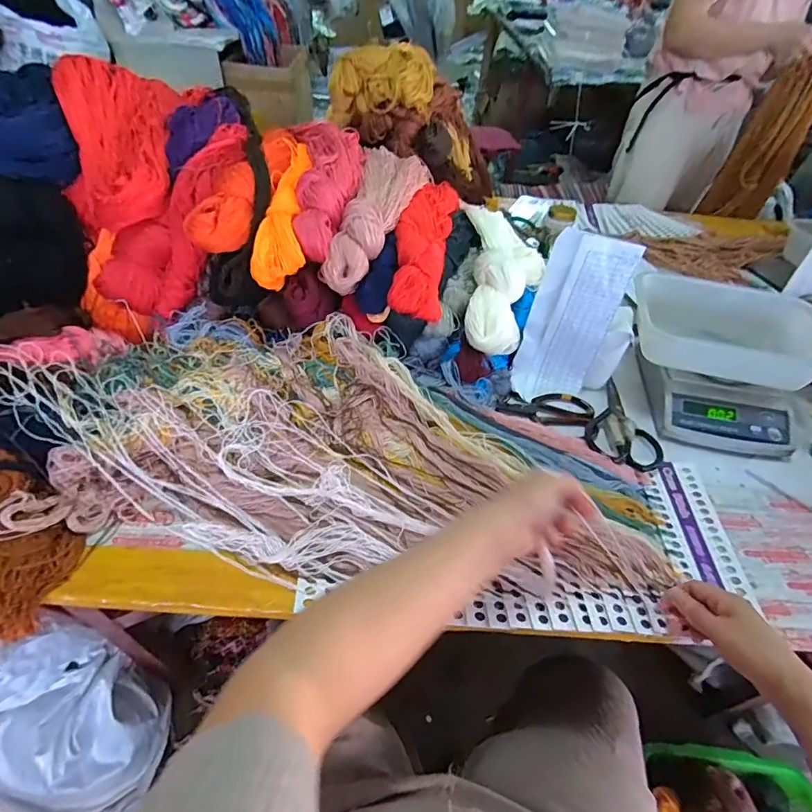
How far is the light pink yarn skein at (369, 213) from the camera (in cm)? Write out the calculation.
Endpoints: (415, 155), (325, 284)
Real span ≈ 23.8 cm
Span in the image = √((415 - 325)² + (284 - 155)²) = 157 px
Focal length ≈ 470 px
Depth = focal length × real span / span in the image = 470 × 23.8 / 157 = 71.2 cm
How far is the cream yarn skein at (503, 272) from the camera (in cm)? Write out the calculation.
Endpoints: (500, 211), (499, 356)
Real span ≈ 22.8 cm
Span in the image = √((500 - 499)² + (356 - 211)²) = 145 px
Depth = focal length × real span / span in the image = 470 × 22.8 / 145 = 73.9 cm
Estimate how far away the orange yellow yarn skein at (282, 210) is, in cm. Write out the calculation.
Endpoints: (289, 133), (273, 291)
Real span ≈ 22.5 cm
Span in the image = √((289 - 273)² + (291 - 133)²) = 159 px
Depth = focal length × real span / span in the image = 470 × 22.5 / 159 = 66.5 cm
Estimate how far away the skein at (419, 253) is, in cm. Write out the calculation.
Endpoints: (433, 184), (410, 317)
Real span ≈ 20.7 cm
Span in the image = √((433 - 410)² + (317 - 184)²) = 135 px
Depth = focal length × real span / span in the image = 470 × 20.7 / 135 = 72.1 cm
